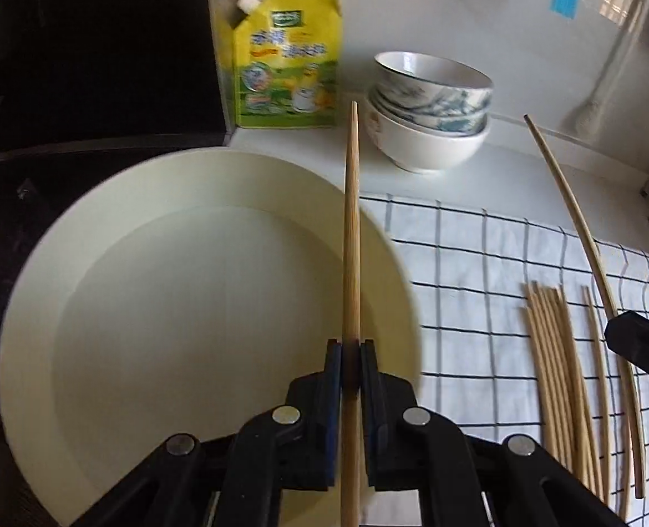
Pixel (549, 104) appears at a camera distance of 35 cm.
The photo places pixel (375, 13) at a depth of 30 cm.
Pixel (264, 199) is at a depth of 28 cm.
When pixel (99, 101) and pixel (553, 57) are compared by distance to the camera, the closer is pixel (553, 57).
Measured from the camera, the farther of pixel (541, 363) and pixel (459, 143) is pixel (459, 143).
